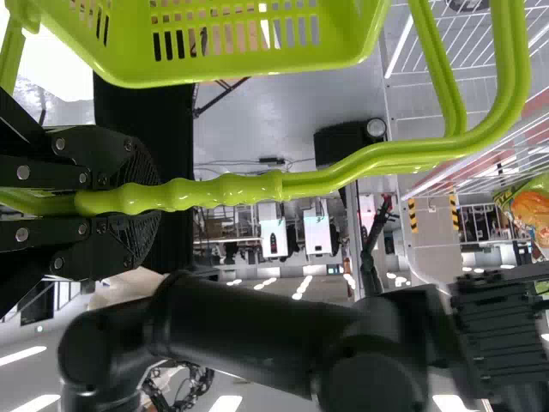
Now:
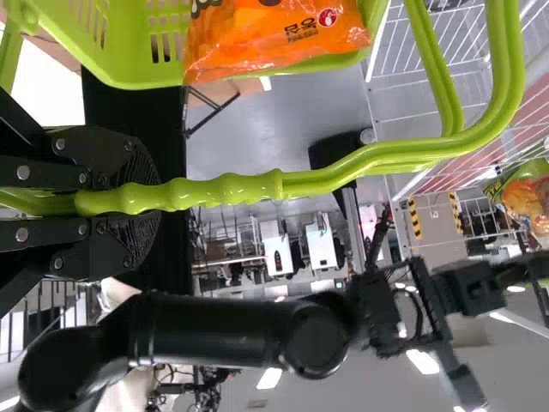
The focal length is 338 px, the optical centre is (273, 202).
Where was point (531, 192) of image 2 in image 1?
[540, 204]
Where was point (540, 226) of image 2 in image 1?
[545, 237]
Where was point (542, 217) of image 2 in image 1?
[547, 229]
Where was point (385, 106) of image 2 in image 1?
[402, 104]
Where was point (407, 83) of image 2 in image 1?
[426, 83]
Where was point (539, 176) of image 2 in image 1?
out of view
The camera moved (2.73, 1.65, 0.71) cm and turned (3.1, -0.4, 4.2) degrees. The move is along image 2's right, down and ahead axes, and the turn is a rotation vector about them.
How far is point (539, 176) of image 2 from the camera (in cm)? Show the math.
Same point in image 1: out of view, so can't triangulate
Depth by eye ≈ 51.0 cm
